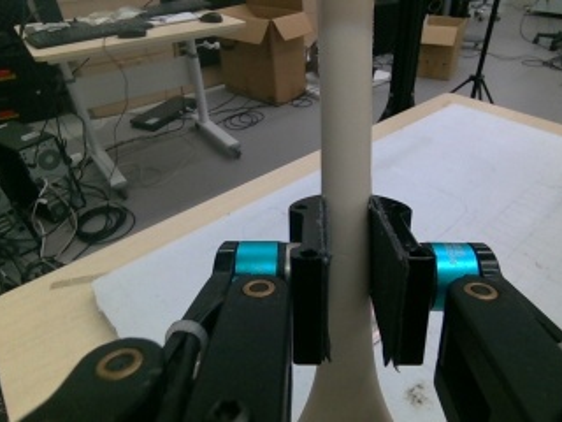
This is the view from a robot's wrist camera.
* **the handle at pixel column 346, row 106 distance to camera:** 9.0 centimeters
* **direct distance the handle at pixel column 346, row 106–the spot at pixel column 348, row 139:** 0.8 centimeters
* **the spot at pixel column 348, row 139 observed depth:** 8.9 centimeters
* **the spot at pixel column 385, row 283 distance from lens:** 8.5 centimeters
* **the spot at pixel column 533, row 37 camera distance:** 349.6 centimeters
